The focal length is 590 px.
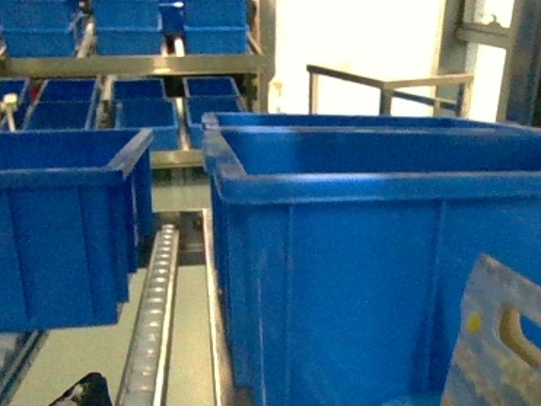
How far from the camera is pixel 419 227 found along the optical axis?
0.376 metres

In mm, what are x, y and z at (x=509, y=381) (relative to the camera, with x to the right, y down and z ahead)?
(114, 85, 264)

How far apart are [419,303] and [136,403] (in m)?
0.248

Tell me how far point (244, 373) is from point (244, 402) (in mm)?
25

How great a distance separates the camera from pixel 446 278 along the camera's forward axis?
0.389 meters

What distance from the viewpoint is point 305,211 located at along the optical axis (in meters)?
0.363

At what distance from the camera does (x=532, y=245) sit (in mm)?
394

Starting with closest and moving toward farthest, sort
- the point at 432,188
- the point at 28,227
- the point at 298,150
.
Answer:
1. the point at 432,188
2. the point at 28,227
3. the point at 298,150

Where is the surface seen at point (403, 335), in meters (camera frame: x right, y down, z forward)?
(0.092, 0.092, 0.394)

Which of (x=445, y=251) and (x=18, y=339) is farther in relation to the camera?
(x=18, y=339)

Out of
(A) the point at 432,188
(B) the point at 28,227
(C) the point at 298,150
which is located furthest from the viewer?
(C) the point at 298,150

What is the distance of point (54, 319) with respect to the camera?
0.613 meters

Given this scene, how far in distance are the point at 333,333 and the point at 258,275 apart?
0.222 feet

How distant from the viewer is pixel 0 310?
1.979 ft

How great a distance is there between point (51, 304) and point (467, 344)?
1.475 feet

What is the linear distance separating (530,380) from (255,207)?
18.2cm

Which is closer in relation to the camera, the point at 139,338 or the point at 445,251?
the point at 445,251

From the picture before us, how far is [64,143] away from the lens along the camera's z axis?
96.0 centimetres

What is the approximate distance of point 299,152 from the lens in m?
0.702

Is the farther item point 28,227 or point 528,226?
point 28,227

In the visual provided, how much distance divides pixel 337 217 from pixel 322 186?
0.025 m

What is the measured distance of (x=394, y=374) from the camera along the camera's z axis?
40.1 cm

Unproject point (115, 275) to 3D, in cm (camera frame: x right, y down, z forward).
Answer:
(-16.3, 7.8, 62.6)
